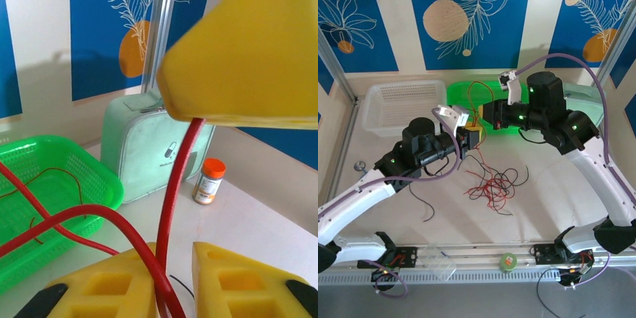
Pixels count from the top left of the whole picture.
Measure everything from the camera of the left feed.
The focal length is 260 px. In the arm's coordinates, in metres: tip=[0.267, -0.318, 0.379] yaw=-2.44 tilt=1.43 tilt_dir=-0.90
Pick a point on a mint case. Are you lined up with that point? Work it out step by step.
Mint case: at (151, 146)
Going straight down, the gripper lands at: (176, 255)
Offset right in the picture ≈ -0.005 m
Offset up in the picture ≈ 0.388 m
Picture right, in the arm's axes = (cos(yaw), sin(yaw)) = (cos(-2.44), sin(-2.44)) = (-0.764, -0.645)
Picture up, in the arm's axes = (-sin(yaw), cos(yaw)) = (0.645, -0.764)
Move = offset right × picture right + offset up × picture up = -0.005 × (-0.764, -0.645) + 0.388 × (0.645, -0.764) = (0.254, -0.293) m
Target = tip + move = (0.267, -0.318) + (0.254, -0.293) = (0.521, -0.611) m
Distance to move = √(0.254² + (-0.293)²) = 0.388 m
Lined up (within 0.02 m)? 0.388 ≥ 0.02, so no
